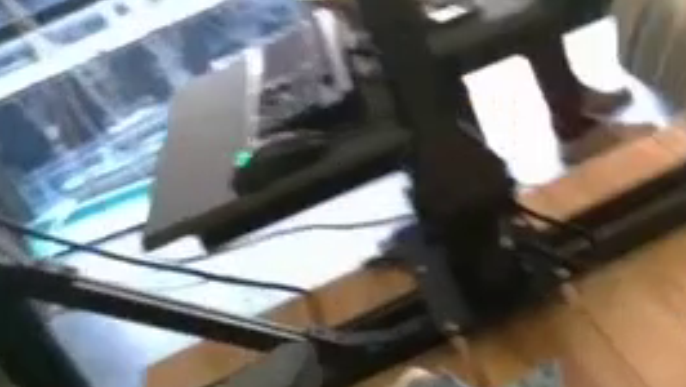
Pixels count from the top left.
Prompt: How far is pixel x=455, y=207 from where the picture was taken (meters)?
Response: 0.697

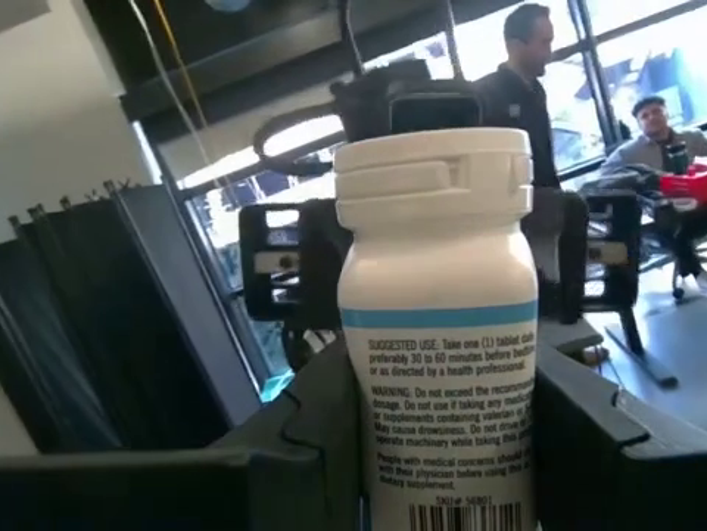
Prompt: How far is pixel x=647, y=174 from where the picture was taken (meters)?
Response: 2.497

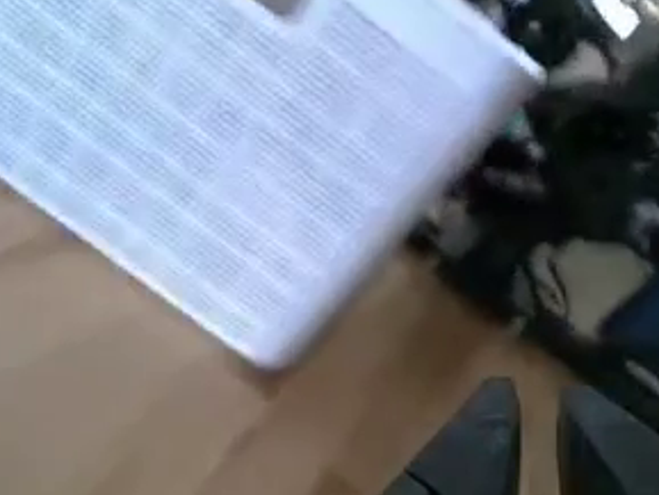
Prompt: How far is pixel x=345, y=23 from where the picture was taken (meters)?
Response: 0.354

